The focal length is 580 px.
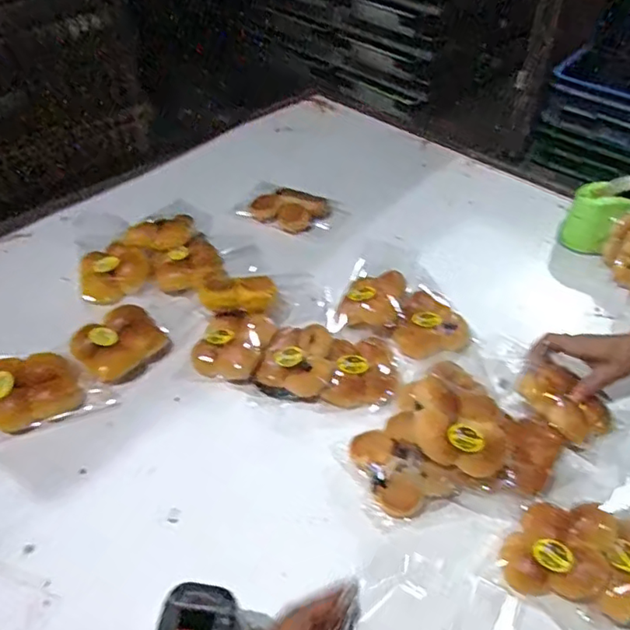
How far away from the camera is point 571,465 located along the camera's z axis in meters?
0.728

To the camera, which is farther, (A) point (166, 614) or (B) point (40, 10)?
(B) point (40, 10)

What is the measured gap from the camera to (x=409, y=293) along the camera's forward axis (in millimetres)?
907

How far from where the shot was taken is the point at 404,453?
2.250 ft

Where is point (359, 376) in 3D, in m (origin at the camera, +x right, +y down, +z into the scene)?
(0.061, 0.083, 0.792)

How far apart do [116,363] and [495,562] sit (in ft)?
1.818

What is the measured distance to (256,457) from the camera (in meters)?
0.739

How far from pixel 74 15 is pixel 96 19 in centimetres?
6.9

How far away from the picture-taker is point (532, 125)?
178.7 cm

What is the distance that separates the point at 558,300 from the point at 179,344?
0.615m

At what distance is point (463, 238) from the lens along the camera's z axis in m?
1.101

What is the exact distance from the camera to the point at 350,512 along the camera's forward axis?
0.679m

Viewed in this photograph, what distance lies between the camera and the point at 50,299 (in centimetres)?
97.2

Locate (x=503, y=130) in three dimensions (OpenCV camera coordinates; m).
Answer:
(0.599, -0.587, 1.854)

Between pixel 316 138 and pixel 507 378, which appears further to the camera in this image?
pixel 316 138

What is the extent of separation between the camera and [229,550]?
66.4 centimetres

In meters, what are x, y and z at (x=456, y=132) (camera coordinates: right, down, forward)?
(0.475, -0.613, 1.964)

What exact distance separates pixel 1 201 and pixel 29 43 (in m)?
0.285

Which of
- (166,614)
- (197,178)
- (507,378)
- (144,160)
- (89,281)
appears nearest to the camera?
(166,614)

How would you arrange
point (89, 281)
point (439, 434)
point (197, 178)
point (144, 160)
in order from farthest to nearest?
point (144, 160)
point (197, 178)
point (89, 281)
point (439, 434)

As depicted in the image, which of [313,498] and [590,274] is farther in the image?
[590,274]

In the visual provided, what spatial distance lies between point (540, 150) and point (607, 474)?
4.387 ft

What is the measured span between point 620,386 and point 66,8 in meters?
1.117
